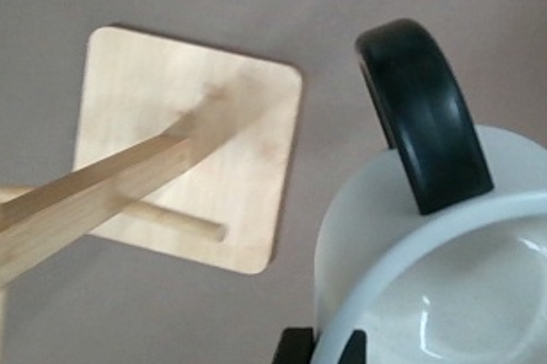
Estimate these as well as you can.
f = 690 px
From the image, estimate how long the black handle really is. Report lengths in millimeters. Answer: 37 mm
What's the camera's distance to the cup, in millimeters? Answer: 207 mm
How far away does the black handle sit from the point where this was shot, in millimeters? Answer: 129 mm
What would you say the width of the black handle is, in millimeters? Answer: 16 mm
